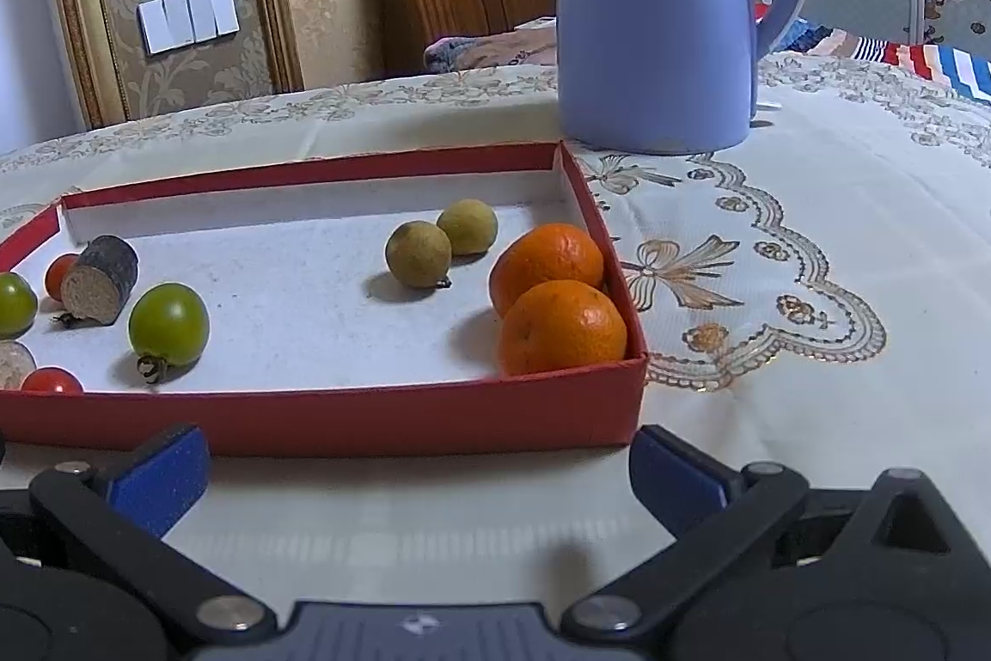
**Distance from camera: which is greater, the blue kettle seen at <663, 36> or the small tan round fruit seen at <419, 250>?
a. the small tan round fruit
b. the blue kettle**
b. the blue kettle

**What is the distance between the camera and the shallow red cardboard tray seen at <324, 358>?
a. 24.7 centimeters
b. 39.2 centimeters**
a. 24.7 centimeters

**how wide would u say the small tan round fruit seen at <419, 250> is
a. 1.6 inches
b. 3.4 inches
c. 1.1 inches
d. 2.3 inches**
c. 1.1 inches

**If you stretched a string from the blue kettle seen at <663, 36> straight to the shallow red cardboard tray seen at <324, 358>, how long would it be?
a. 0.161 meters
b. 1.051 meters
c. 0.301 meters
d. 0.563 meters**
c. 0.301 meters

